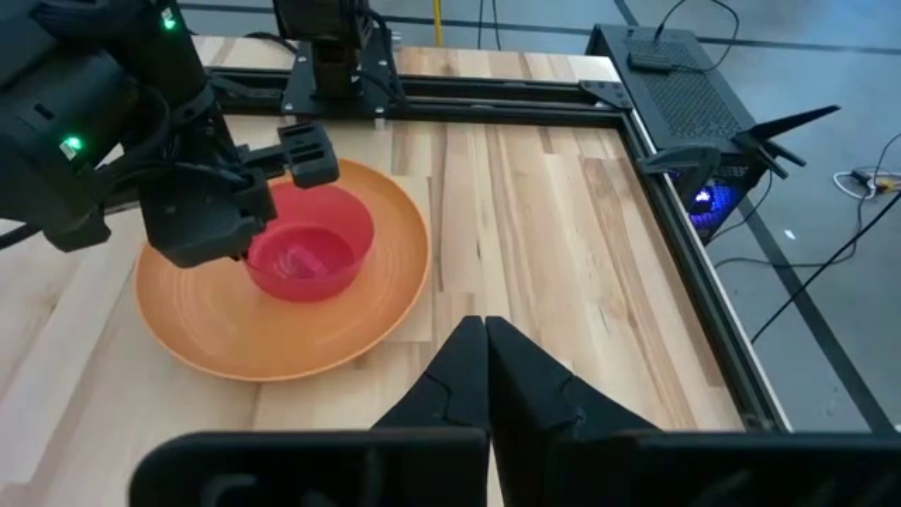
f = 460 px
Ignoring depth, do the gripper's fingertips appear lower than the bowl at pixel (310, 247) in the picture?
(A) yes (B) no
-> (A)
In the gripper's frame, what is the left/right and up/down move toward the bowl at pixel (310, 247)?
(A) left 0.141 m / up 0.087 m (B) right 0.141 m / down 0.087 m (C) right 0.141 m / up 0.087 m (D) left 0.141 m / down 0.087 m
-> (D)
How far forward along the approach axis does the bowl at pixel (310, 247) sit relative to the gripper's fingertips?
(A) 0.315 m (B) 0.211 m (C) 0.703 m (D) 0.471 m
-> (A)
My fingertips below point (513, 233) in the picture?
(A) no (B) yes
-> (B)
